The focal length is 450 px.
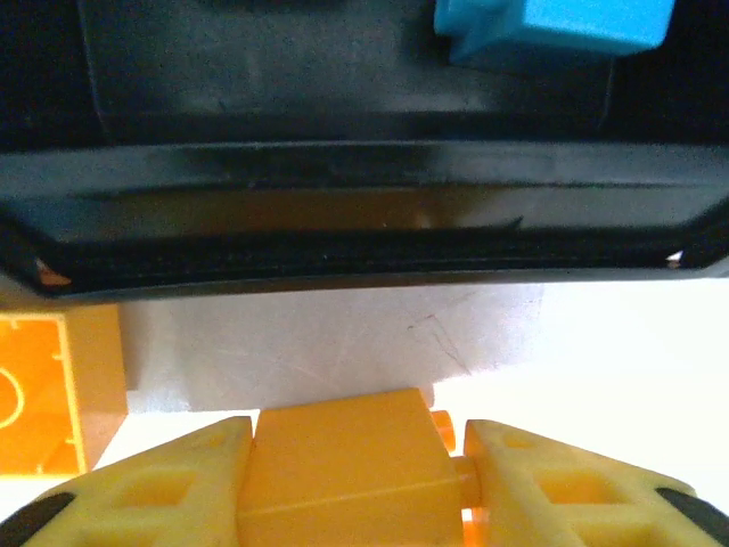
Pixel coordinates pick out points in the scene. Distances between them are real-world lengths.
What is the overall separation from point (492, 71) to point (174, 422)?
101 millimetres

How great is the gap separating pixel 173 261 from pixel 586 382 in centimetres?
10.1

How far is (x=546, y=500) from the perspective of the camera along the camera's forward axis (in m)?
0.06

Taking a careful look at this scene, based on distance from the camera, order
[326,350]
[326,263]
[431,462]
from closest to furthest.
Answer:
[326,263], [431,462], [326,350]

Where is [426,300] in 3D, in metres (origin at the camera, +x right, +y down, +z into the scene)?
(0.015, 0.006, 0.100)

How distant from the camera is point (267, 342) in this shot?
0.326ft

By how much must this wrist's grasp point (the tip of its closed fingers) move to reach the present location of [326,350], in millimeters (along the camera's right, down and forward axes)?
(-8, -18, 8)

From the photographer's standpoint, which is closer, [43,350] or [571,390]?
[43,350]

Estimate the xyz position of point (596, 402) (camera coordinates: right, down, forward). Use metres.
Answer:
(0.061, 0.033, 0.113)

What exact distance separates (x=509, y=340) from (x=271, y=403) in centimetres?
5.8

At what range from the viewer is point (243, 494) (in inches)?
2.62

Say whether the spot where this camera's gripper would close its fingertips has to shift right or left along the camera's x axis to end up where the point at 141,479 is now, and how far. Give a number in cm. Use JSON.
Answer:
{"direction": "left", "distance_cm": 3.3}

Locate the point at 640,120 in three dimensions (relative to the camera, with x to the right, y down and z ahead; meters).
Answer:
(0.052, -0.029, 0.082)

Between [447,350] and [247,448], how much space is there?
1.98 inches

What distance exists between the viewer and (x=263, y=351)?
100mm

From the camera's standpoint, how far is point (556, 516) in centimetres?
5.6

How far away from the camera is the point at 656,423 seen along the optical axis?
0.384ft

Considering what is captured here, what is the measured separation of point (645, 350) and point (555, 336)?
0.081ft

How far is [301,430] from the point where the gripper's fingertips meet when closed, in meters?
0.01

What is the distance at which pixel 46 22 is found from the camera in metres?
0.07

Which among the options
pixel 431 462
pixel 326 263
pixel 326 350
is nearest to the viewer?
pixel 326 263

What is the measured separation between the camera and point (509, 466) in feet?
0.22

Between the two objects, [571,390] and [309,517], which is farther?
[571,390]

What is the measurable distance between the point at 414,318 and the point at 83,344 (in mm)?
65

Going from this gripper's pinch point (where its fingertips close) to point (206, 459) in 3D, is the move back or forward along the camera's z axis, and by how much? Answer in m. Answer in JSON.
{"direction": "back", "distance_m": 0.021}

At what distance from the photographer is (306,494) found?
0.252 feet

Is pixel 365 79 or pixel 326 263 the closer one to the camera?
pixel 326 263
